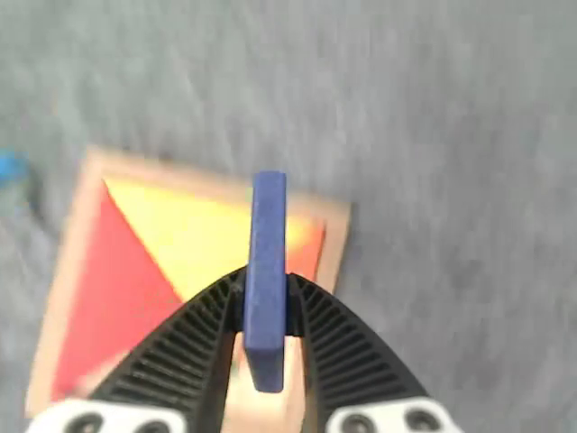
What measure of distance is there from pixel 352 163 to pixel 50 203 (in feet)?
0.48

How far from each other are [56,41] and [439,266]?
0.22 metres

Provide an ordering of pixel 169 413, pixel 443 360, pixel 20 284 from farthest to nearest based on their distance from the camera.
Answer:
pixel 443 360 > pixel 20 284 > pixel 169 413

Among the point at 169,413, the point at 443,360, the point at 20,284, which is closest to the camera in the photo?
the point at 169,413

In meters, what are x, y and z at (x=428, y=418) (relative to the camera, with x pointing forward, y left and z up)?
(0.075, -0.026, -0.038)

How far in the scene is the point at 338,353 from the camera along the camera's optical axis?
0.303ft

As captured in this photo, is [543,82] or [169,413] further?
[543,82]

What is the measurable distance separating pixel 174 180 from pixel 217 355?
11.8cm

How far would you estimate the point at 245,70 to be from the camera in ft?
0.67

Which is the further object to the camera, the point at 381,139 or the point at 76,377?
the point at 381,139

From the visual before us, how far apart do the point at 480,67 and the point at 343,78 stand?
0.256ft

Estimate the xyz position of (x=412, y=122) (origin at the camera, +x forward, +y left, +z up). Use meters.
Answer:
(0.218, -0.068, 0.048)

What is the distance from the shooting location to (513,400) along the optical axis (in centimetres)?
22.2

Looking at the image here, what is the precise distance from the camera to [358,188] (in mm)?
212

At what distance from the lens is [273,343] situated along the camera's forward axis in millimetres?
102

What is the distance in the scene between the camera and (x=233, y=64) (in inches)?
8.02

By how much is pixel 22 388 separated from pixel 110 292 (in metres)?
0.06

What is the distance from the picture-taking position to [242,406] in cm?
19.9

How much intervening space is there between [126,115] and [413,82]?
0.15m

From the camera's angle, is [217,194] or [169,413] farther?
[217,194]

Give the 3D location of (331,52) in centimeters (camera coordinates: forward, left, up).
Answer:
(21.2, -2.4, 8.2)

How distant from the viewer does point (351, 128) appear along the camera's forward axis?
0.696 ft

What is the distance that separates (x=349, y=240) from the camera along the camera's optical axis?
21.1cm
